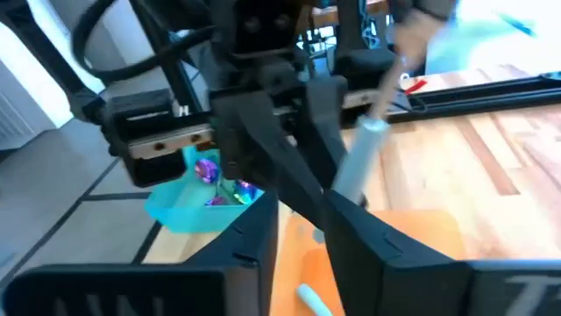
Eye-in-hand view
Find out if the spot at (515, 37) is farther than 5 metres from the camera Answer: No.
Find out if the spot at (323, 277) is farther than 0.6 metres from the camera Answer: No.
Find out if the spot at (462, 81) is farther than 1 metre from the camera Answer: No.
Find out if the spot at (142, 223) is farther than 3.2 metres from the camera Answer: No.
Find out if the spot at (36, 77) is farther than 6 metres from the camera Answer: No.
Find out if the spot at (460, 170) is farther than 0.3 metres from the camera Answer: Yes.
